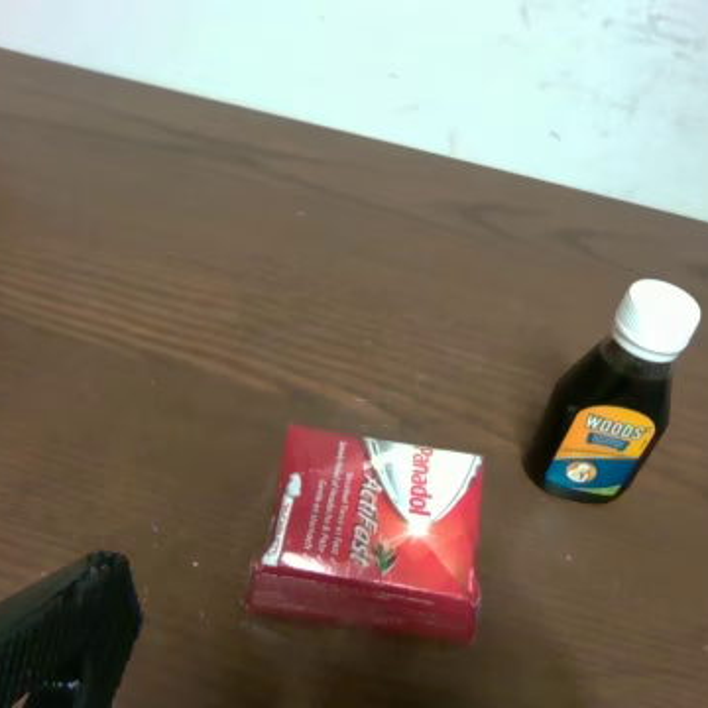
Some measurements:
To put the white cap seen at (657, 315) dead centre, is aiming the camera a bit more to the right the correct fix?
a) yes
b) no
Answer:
a
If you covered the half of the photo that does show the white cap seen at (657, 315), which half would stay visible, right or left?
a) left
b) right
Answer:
a
